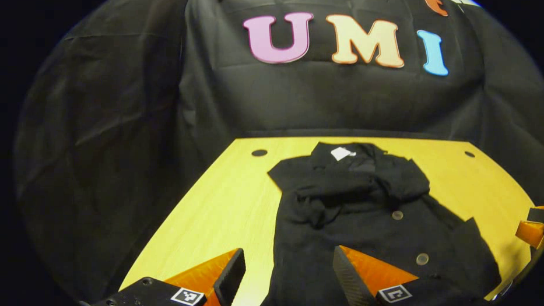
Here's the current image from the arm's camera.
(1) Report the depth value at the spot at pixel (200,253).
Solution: That's 24.0 cm.
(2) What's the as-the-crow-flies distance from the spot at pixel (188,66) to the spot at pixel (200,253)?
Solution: Around 92.1 cm.
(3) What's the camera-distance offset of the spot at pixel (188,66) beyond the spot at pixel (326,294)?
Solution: I'd say 62.1 cm.
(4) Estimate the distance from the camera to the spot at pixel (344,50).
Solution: The camera is 62.3 cm from the spot at pixel (344,50).
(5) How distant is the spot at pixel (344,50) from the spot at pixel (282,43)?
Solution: It comes to 26.7 cm.
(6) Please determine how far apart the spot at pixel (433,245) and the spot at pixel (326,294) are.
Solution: My estimate is 19.3 cm.
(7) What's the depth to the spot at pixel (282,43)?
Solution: Close to 67.2 cm.
